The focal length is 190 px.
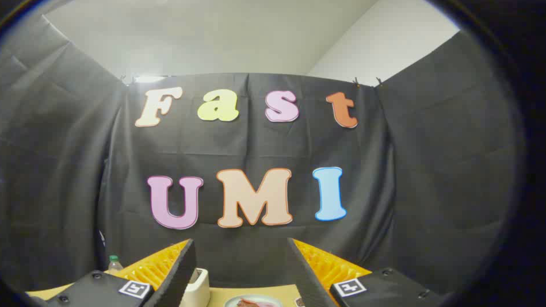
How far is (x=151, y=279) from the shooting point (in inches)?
2.41

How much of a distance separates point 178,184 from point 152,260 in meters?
0.842

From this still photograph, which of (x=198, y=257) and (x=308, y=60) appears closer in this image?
(x=198, y=257)

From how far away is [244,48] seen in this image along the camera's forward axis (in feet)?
6.492

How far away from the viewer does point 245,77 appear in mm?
1198

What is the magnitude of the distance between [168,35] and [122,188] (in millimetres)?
2032

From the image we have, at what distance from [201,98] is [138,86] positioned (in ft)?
1.856

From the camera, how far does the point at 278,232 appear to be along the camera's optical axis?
31.28 inches

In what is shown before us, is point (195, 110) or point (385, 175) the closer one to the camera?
point (385, 175)

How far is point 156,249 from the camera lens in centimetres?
66.8

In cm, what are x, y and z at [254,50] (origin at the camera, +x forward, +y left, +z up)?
(203.0, 17.4, 148.3)

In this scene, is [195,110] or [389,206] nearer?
[389,206]

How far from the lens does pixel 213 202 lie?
2.670 ft

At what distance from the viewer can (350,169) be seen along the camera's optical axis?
0.944 metres

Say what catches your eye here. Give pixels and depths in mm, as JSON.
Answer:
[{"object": "white toaster", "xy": [194, 293], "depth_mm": 352}, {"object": "bottle", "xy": [114, 264], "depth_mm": 328}]

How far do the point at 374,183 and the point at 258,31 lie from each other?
6.864ft

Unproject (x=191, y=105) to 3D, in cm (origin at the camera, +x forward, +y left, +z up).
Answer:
(102.9, 48.0, 34.3)

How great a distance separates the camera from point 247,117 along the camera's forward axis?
103.3 centimetres
